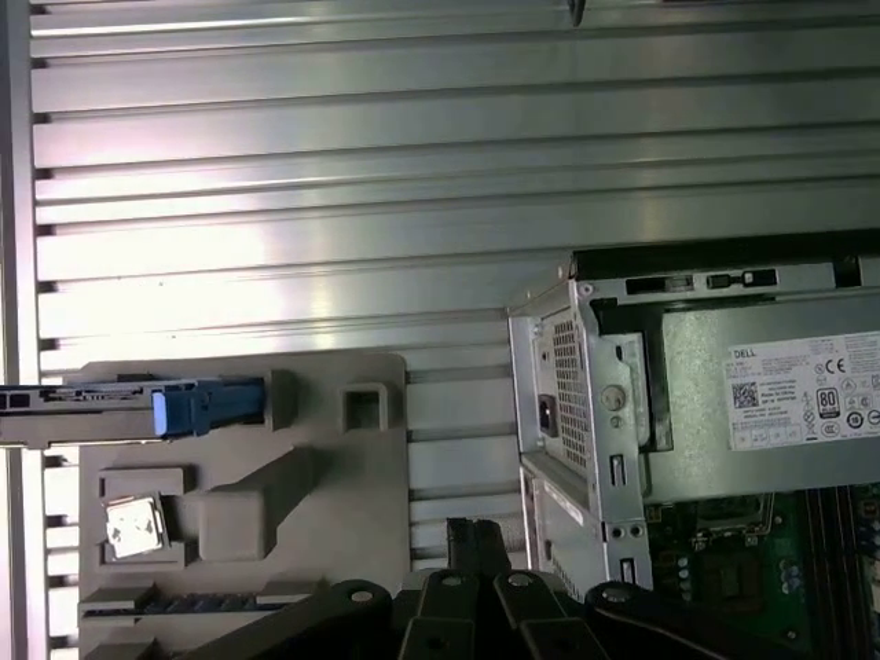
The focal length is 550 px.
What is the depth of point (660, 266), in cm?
21.0
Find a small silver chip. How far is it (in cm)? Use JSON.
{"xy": [135, 523], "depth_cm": 34.3}
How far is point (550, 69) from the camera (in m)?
0.389
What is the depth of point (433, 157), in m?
0.383
